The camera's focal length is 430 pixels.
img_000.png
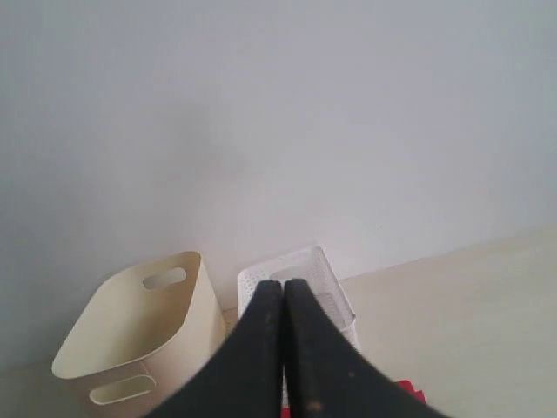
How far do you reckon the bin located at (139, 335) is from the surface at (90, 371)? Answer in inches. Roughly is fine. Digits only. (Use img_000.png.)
5
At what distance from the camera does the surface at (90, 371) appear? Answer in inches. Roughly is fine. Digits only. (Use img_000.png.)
23
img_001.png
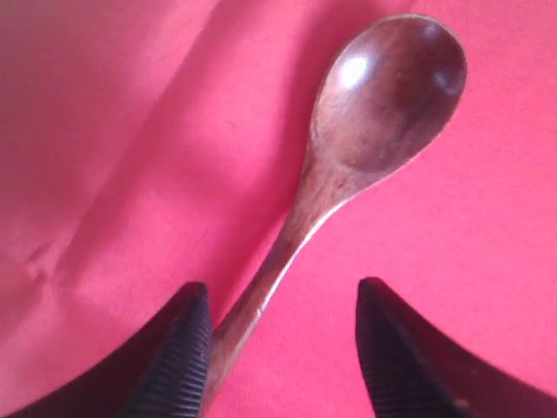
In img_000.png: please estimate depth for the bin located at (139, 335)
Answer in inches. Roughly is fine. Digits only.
28
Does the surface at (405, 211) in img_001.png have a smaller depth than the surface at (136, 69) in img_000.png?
yes
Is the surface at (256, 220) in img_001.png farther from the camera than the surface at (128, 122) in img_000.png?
no
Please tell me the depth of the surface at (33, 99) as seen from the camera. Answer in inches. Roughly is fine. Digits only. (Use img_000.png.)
24
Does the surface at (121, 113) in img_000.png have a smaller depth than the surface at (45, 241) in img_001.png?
no
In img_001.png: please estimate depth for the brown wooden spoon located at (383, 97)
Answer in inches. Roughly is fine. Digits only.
5
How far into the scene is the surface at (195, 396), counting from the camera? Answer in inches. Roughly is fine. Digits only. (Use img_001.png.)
4
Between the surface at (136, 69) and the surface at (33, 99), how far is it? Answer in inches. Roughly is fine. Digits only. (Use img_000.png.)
6
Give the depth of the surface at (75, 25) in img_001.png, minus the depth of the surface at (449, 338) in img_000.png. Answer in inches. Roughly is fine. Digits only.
-16
